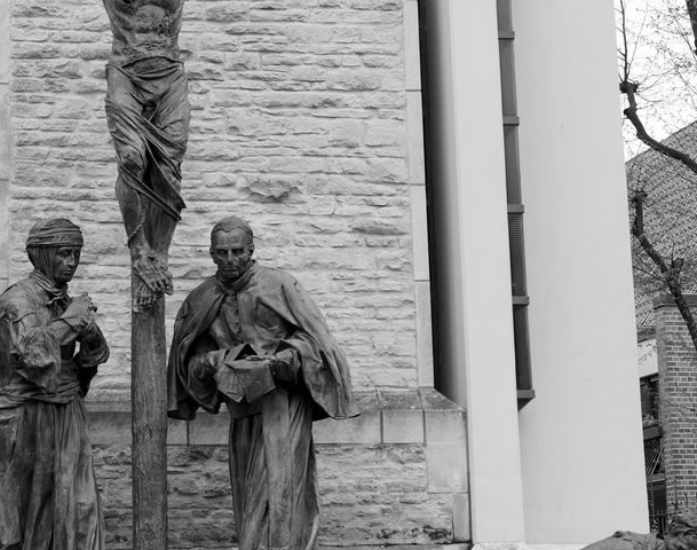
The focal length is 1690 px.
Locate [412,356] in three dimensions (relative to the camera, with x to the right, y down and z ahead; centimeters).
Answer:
(41, 53, 1090)

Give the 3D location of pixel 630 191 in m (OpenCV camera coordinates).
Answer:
(2.91, -0.86, 17.67)

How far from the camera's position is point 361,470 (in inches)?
416

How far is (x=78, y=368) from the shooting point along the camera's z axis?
908 cm

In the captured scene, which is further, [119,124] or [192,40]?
[192,40]

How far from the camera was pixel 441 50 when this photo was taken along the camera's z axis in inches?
450

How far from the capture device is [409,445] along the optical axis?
10661 mm

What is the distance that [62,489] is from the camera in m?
8.81

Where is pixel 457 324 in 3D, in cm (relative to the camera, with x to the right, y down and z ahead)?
(70, 32, 1094)

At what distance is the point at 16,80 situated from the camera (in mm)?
10942

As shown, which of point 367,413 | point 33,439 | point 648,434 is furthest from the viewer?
point 648,434

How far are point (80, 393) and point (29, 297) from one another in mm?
588

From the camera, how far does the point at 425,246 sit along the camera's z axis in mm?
11060

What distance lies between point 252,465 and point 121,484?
1399mm

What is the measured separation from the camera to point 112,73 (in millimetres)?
9326

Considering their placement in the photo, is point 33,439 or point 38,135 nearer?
point 33,439

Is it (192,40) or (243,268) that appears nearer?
(243,268)

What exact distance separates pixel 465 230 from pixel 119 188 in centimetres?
263

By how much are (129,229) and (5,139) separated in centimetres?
205

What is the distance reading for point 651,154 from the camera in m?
23.5

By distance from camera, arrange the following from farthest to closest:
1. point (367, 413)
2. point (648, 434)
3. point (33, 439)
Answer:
point (648, 434)
point (367, 413)
point (33, 439)

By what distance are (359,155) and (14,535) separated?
370 centimetres

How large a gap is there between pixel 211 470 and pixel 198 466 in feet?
0.26
